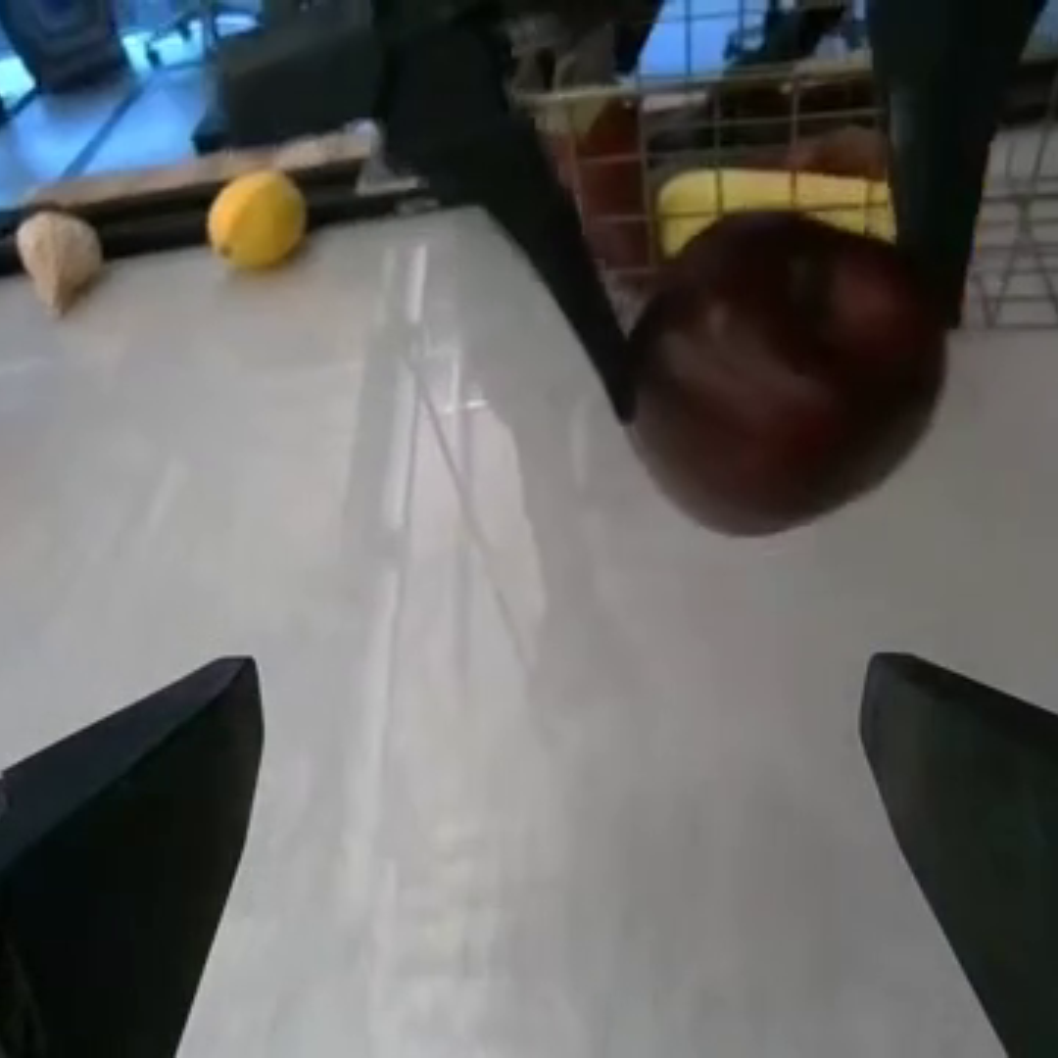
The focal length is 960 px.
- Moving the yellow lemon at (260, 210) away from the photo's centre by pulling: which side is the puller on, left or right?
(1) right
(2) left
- 2
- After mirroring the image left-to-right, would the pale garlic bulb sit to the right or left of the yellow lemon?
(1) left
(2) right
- 2
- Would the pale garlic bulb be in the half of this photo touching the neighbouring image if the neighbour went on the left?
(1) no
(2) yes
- 2
